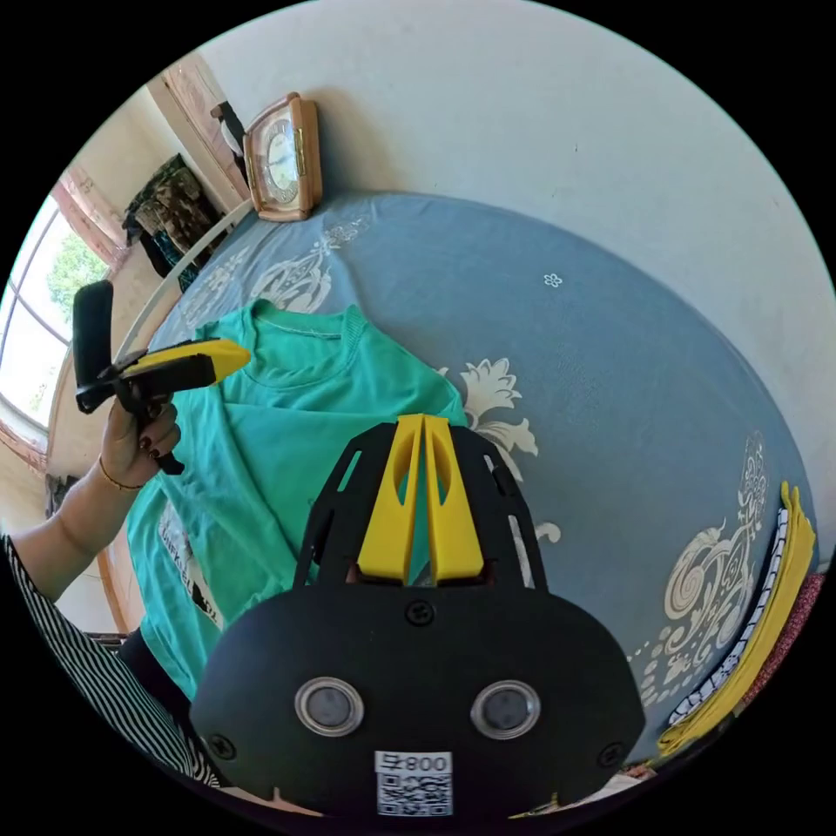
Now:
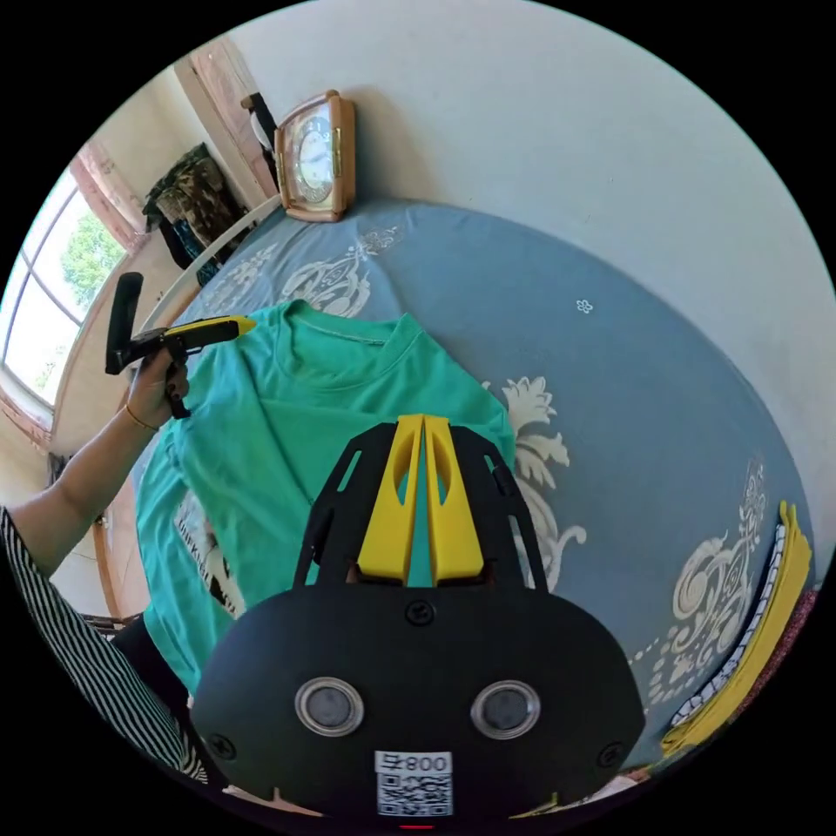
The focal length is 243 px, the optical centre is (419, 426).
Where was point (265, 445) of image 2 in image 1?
[229, 449]
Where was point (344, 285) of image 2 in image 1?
[307, 281]
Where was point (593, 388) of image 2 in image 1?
[564, 368]
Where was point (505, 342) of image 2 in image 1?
[465, 325]
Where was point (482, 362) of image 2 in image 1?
[441, 348]
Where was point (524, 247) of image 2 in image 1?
[489, 227]
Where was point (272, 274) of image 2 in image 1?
[242, 278]
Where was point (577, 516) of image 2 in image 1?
[549, 511]
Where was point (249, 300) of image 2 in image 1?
[221, 305]
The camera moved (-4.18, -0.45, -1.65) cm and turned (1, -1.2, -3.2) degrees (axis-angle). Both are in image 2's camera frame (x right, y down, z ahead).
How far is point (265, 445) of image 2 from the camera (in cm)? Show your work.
In image 1: (229, 449)
Lens distortion: too large to triangulate
Depth by eye ≈ 28.2 cm
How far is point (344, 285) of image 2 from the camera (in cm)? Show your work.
In image 1: (307, 281)
Lens distortion: too large to triangulate
Depth by eye ≈ 38.2 cm
